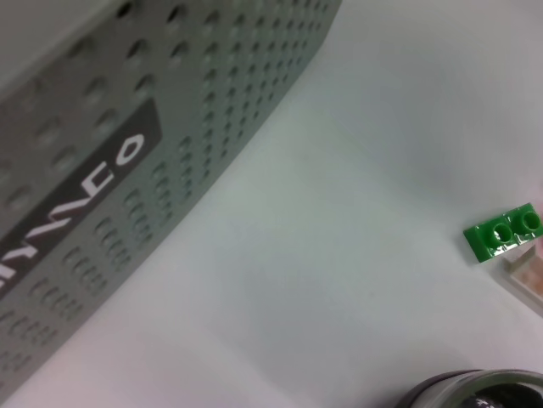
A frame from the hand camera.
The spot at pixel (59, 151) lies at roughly 9.1 centimeters from the camera.
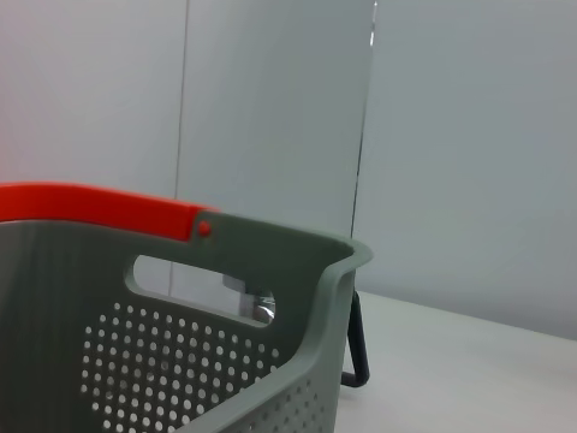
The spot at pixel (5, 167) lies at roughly 49.4 centimeters from the camera.
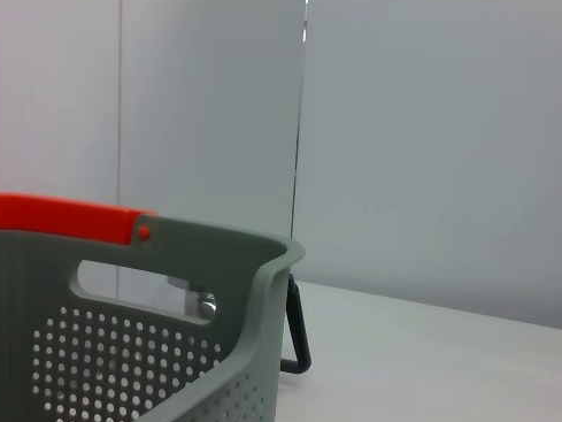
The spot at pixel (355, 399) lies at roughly 62.6 centimeters from the camera.
